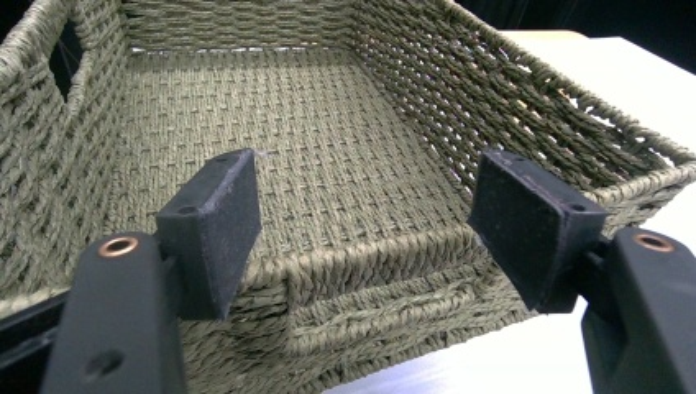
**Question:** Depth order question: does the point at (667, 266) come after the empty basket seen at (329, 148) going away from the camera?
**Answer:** no

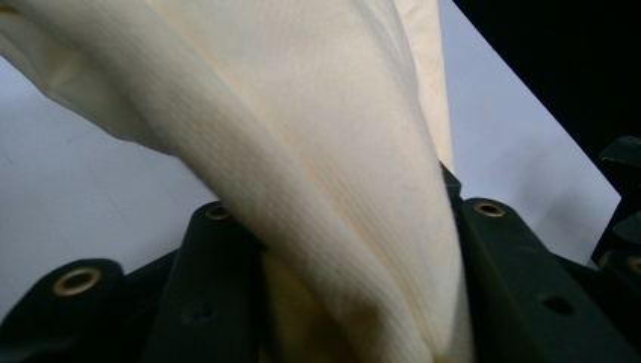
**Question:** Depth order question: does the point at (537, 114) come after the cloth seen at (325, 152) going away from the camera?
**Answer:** yes

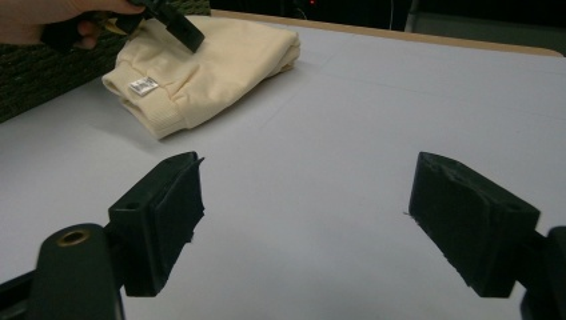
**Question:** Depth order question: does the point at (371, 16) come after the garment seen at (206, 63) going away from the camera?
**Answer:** yes

